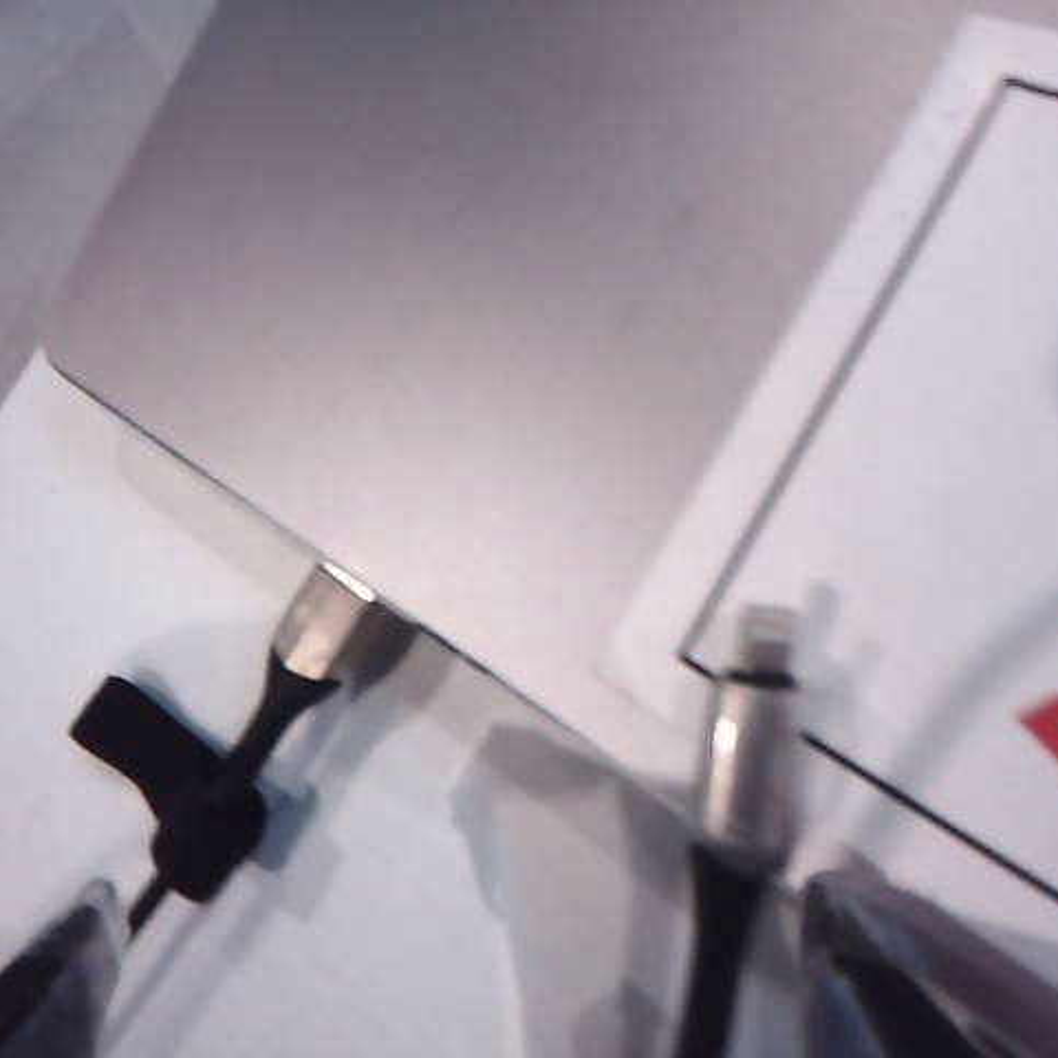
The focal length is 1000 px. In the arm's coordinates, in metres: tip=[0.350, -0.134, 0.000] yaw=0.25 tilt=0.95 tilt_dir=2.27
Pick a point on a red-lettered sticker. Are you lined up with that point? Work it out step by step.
Red-lettered sticker: at (1054, 508)
Going straight down, the gripper lands at: (635, 919)
Offset right in the picture: about 0.054 m
Offset up in the picture: about 0.043 m
Picture right, in the arm's axes = (cos(yaw), sin(yaw)) = (cos(0.25), sin(0.25)) = (0.969, 0.247)
Picture up, in the arm's axes = (-sin(yaw), cos(yaw)) = (-0.247, 0.969)
Move = offset right * picture right + offset up * picture up = 0.054 * (0.969, 0.247) + 0.043 * (-0.247, 0.969) = (0.042, 0.055) m
Goal = tip + move = (0.350, -0.134) + (0.042, 0.055) = (0.392, -0.079) m
Distance to move = sqrt(0.042^2 + 0.055^2) = 0.069 m
Lined up (within 0.02 m)? 0.069 >= 0.02, so no
